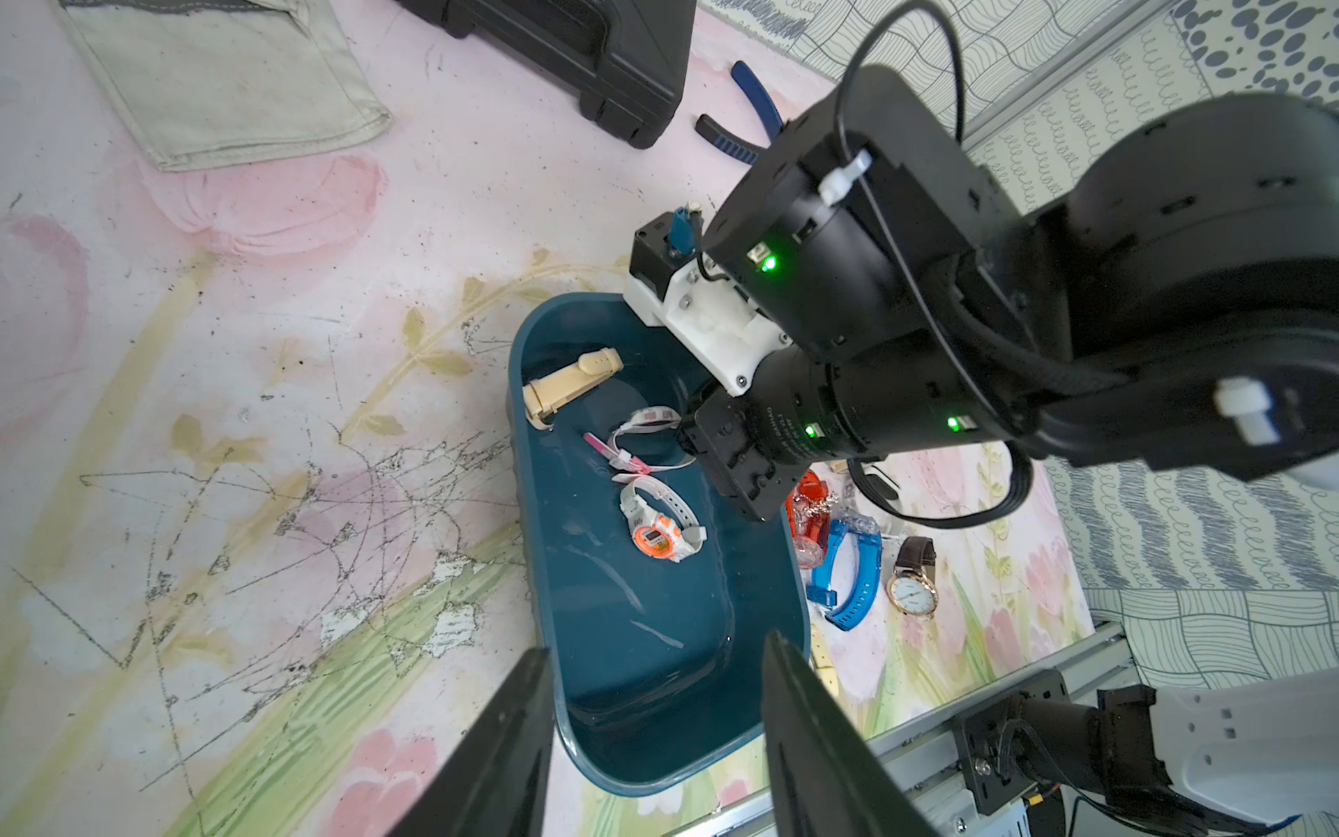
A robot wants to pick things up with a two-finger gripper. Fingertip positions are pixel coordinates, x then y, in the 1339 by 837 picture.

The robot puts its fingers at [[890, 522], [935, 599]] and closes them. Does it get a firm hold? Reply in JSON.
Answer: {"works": true}

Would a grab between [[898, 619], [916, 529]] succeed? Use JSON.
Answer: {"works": true}

